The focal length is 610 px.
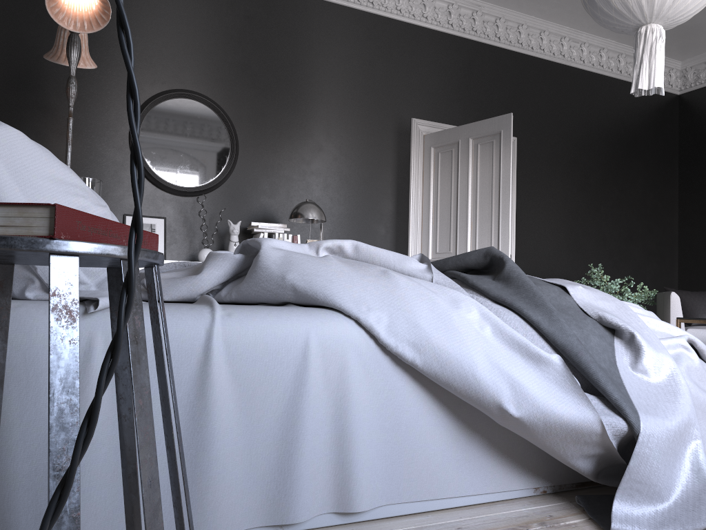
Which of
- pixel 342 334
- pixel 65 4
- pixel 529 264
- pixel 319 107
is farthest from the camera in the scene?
pixel 529 264

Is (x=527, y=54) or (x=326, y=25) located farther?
(x=527, y=54)

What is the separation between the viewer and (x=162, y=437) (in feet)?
4.72

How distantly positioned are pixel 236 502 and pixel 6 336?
690mm

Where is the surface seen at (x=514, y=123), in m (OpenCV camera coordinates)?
(1.84, -1.74, 6.94)

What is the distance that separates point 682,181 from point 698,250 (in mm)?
954

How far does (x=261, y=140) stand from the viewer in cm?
560

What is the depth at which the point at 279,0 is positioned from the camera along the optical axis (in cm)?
571

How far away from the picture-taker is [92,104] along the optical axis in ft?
16.3

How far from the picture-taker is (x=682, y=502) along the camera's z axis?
1652 millimetres

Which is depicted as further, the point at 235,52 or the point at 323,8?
the point at 323,8

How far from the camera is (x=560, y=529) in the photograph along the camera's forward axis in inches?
65.5

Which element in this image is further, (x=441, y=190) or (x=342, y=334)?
(x=441, y=190)

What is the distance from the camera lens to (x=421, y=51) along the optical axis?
640 centimetres

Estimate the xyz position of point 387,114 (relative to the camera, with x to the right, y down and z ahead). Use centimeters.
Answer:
(35, -165, 620)

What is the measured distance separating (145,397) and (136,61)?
4938 millimetres

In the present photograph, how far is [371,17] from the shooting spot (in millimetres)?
6147

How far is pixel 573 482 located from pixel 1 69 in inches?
193

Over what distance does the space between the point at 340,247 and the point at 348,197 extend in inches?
155

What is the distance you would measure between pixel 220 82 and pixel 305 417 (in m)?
4.52

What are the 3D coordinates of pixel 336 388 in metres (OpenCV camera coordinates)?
(-0.04, 0.30, 1.64)

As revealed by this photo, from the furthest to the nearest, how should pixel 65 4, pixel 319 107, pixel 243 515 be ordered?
pixel 319 107 → pixel 65 4 → pixel 243 515

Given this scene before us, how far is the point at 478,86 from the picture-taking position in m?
6.73
